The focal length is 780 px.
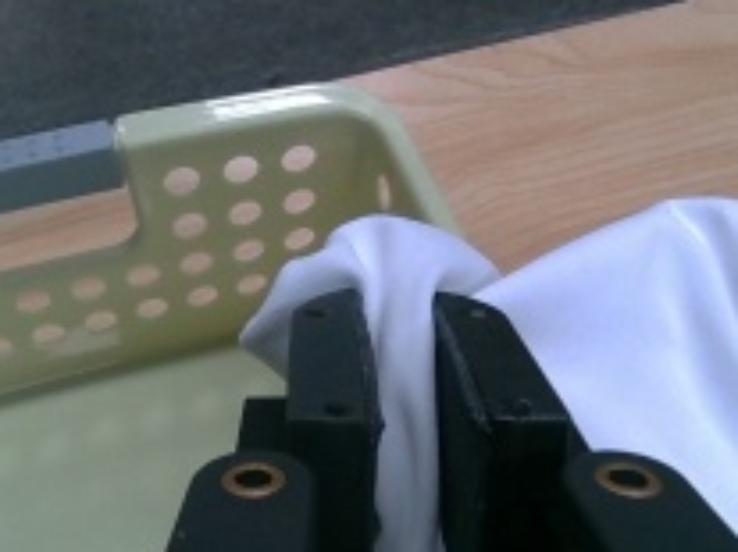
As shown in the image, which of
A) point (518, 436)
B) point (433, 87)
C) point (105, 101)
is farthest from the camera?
point (105, 101)

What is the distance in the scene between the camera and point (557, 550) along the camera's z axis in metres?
0.07

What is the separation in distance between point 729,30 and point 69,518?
13.19 inches

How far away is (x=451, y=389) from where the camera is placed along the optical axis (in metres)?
0.09

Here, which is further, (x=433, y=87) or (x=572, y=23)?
(x=572, y=23)

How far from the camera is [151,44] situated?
1.31 m

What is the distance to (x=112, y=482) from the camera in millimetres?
213

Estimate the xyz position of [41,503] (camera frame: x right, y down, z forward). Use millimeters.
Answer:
(-92, 64, 208)

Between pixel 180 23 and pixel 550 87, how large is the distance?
1152mm

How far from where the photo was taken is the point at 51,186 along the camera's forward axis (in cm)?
18.0

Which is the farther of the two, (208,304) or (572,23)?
(572,23)

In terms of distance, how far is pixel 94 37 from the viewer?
4.298 ft

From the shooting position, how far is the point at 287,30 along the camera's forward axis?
1.35 meters

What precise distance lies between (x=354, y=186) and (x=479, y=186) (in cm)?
9.6

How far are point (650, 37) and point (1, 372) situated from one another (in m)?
0.30

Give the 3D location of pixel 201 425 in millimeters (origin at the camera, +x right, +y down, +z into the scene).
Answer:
(-50, 44, 225)

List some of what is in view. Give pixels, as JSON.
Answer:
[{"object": "cloth", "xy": [711, 365]}]

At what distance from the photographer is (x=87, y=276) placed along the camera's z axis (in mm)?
204
